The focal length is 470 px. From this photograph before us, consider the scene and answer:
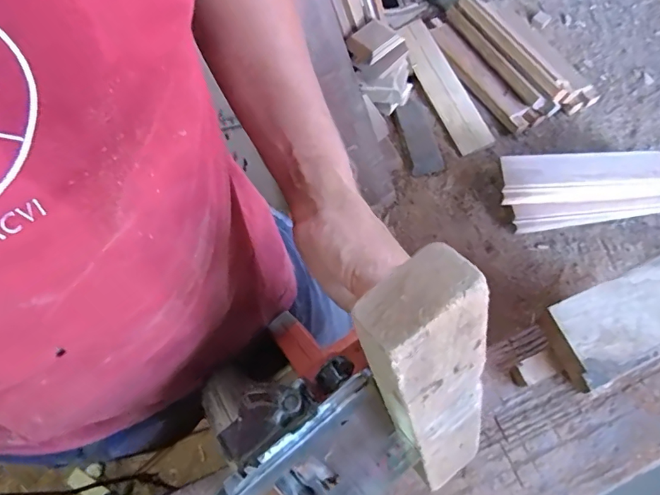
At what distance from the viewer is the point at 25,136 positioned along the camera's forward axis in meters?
0.208

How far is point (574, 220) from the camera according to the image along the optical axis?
1.360m

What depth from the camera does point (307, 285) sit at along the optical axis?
557 mm

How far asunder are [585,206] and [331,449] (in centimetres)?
128.5

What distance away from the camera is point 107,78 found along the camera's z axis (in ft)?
0.712

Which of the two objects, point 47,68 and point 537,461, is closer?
point 47,68

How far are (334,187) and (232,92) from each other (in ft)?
0.385

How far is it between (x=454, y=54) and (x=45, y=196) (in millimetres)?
1695

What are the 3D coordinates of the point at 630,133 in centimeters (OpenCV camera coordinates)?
(99.5, -37.6, 150.9)

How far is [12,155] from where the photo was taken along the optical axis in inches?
8.21

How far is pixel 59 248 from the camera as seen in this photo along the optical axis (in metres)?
0.227

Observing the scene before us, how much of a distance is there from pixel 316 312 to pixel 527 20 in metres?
1.702

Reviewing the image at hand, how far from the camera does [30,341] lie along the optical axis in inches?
9.74

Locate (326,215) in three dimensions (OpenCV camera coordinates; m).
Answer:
(-0.002, -0.023, 0.340)

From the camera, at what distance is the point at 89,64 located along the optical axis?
0.206 m

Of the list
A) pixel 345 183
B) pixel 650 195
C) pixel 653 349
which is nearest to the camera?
pixel 345 183

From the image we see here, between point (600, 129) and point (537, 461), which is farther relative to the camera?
point (600, 129)

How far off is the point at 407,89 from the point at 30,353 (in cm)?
150.3

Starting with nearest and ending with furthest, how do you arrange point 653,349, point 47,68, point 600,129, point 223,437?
1. point 47,68
2. point 223,437
3. point 653,349
4. point 600,129

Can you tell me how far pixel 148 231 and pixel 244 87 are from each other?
16.3cm

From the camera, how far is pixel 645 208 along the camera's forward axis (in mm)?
1310

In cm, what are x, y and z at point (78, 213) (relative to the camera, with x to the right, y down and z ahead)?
(-11.7, -1.5, 22.5)

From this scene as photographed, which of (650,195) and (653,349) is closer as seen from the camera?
(653,349)
